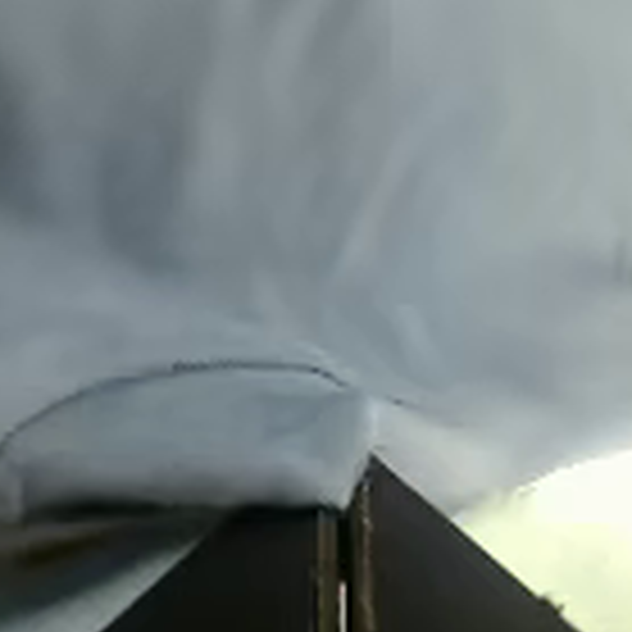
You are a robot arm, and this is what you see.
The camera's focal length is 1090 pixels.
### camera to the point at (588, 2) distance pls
Depth: 0.310 m.

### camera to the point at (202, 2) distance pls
Depth: 0.223 m.

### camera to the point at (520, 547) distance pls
Depth: 0.395 m.

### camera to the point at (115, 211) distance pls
Depth: 0.228 m.

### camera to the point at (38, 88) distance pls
Depth: 0.206 m.

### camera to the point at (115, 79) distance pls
Depth: 0.216 m.

